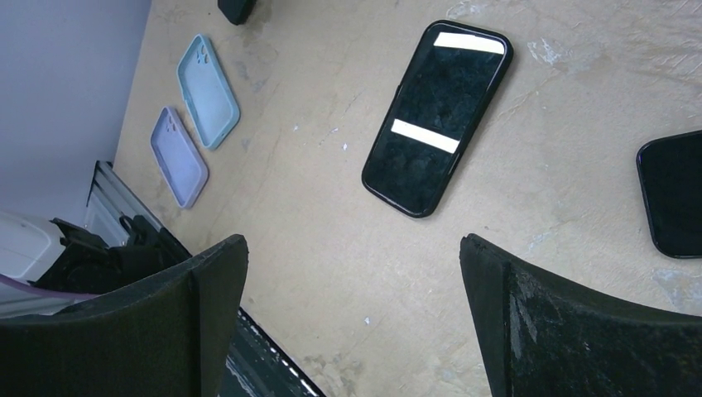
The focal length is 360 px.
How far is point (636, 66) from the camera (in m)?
0.222
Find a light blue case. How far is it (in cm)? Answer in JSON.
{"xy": [208, 95], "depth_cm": 47.5}
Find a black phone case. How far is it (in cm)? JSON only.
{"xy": [468, 29], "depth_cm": 27.1}
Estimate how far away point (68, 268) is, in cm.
40.2
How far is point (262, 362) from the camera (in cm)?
40.6
